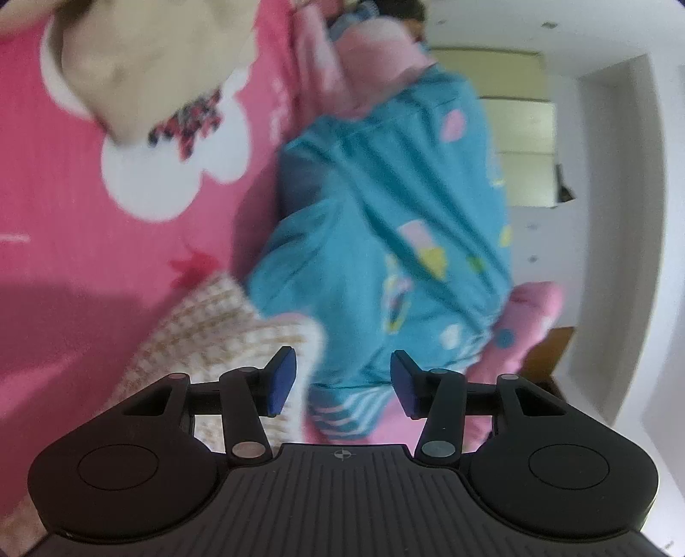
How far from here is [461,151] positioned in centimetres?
49.5

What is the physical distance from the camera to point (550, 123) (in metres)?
1.485

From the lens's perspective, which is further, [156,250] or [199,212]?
[199,212]

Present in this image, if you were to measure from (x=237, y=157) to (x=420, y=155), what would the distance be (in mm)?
288

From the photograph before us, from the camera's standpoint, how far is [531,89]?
1.431 m

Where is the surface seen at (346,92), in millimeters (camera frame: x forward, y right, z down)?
(450, 6, -306)

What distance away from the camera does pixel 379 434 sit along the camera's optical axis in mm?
469

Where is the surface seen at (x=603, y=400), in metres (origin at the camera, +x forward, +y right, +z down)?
(1.891, 2.206, 0.989)

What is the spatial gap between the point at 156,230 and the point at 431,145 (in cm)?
41.9

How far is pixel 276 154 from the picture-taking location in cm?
37.2

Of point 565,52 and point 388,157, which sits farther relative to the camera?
point 565,52

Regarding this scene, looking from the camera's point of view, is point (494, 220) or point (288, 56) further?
point (494, 220)

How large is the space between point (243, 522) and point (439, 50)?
2.147 meters

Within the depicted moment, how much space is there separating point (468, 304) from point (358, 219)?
36.9 cm

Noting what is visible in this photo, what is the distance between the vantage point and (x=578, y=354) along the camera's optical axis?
7.258 ft

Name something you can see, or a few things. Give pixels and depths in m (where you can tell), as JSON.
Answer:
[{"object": "bunched teal quilt", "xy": [385, 223], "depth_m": 0.481}, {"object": "pink bedsheet", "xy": [64, 257]}, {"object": "beige-and-white checked knit sweater", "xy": [223, 339]}]

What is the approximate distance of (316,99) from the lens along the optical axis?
17.44 inches

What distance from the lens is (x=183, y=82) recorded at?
0.149m
